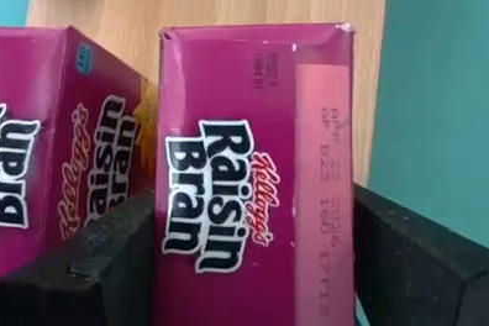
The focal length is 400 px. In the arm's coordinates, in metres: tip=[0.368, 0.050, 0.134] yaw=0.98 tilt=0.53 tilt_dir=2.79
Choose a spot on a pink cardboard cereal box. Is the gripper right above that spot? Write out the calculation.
Pink cardboard cereal box: at (253, 275)
Where the gripper would land: (254, 197)
Error right in the picture ≈ 0.001 m
Error up in the picture ≈ -0.015 m
Picture right, in the arm's axes = (cos(yaw), sin(yaw)) = (cos(0.98), sin(0.98)) = (0.557, 0.830)
Picture up, in the arm's axes = (-sin(yaw), cos(yaw)) = (-0.830, 0.557)
Move = error right · picture right + error up · picture up = 0.001 · (0.557, 0.830) + (-0.015) · (-0.830, 0.557) = (0.013, -0.008) m
Target = tip + move = (0.368, 0.050) + (0.013, -0.008) = (0.381, 0.042) m
Distance to move = √(0.013² + (-0.008)²) = 0.015 m
Lined up (within 0.02 m)? 0.015 < 0.02, so yes
